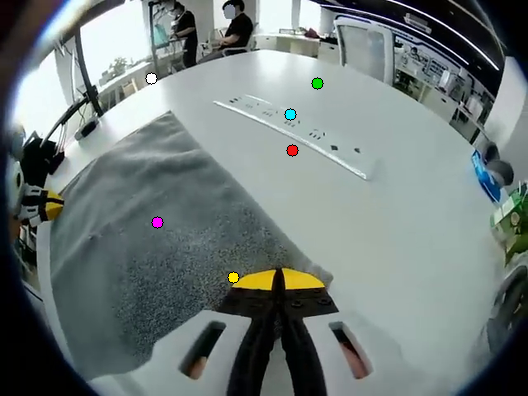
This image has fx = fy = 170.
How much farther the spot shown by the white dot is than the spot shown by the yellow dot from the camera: 1572 millimeters.
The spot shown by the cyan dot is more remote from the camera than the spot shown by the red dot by 51 millimeters.
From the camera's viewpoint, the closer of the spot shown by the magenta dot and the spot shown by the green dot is the spot shown by the magenta dot.
